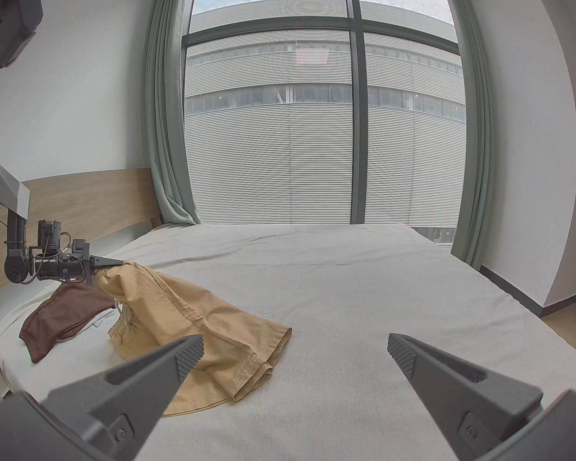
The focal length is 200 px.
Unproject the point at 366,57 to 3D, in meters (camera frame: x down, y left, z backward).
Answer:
(-1.318, -0.585, -1.157)

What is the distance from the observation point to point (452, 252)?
135.8 centimetres

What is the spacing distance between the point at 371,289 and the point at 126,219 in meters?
1.51

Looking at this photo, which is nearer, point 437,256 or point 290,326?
point 290,326

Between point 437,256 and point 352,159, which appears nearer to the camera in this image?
point 437,256

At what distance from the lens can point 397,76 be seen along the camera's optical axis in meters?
1.17

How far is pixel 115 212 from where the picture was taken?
1050 mm

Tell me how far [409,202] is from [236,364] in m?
1.58

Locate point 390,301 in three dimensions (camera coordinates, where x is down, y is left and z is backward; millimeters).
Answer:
(211, -306, -527)

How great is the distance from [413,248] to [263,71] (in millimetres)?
1612

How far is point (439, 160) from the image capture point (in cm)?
129.4

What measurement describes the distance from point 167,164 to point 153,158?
0.12 m

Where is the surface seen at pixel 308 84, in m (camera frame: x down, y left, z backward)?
(-1.117, -0.152, -1.315)

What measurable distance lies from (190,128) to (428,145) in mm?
1872

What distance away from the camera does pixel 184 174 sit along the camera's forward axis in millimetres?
1390

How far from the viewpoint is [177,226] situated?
1.41 meters

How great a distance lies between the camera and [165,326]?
349mm

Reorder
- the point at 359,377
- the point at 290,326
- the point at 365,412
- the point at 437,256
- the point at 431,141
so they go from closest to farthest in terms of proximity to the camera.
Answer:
the point at 365,412, the point at 359,377, the point at 290,326, the point at 437,256, the point at 431,141

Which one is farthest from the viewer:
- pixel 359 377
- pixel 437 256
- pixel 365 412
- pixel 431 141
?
pixel 431 141

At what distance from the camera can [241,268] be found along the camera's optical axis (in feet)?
2.57

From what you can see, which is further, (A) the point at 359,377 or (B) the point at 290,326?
(B) the point at 290,326

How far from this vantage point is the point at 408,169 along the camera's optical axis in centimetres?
134.2

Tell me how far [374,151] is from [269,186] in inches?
32.59
